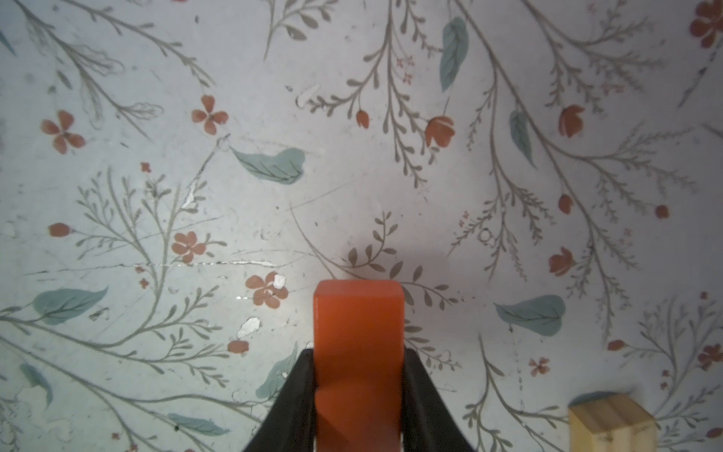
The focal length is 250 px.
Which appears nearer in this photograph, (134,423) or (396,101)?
(396,101)

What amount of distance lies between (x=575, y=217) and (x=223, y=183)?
0.486 ft

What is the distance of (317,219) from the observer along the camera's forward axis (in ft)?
0.343

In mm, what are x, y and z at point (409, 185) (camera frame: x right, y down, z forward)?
(20, -13, 103)

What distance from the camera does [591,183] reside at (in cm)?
10.6

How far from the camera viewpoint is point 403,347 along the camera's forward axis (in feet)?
0.269

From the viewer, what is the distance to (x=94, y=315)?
0.356 feet

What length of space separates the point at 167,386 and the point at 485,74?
186 millimetres

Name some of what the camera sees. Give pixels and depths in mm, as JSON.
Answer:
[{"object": "small tan block", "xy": [609, 425], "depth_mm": 117}, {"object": "red-orange block", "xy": [358, 313], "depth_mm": 79}]

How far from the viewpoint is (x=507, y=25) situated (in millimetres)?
94

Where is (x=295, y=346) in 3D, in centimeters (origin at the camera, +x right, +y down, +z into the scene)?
(-2.9, 5.4, 11.5)

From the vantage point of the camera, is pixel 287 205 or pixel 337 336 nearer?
pixel 337 336

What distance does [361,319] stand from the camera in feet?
0.260

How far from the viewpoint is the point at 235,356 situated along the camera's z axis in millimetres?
115

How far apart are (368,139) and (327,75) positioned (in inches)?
1.05

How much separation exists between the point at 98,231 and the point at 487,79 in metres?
0.165

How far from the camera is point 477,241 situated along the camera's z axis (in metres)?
0.109
